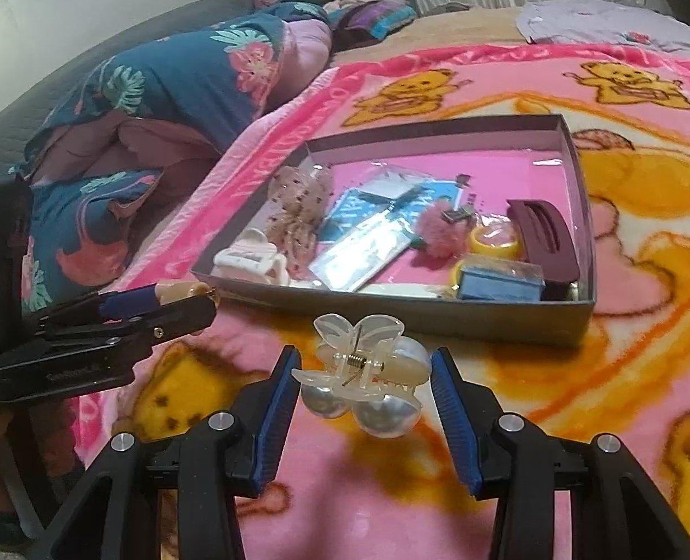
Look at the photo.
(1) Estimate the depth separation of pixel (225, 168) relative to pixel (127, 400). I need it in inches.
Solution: 11.1 inches
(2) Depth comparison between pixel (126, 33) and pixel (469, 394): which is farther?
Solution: pixel (126, 33)
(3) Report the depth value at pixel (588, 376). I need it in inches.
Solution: 5.6 inches
